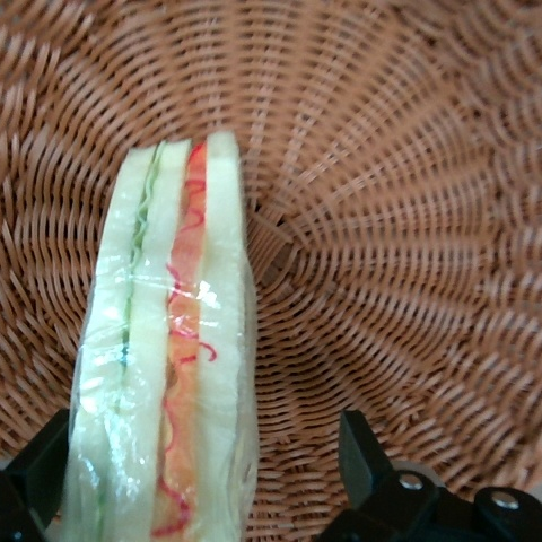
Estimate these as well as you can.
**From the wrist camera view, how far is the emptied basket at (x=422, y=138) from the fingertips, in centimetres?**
14.0 centimetres.

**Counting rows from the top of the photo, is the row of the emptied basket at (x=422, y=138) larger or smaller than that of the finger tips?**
Smaller.

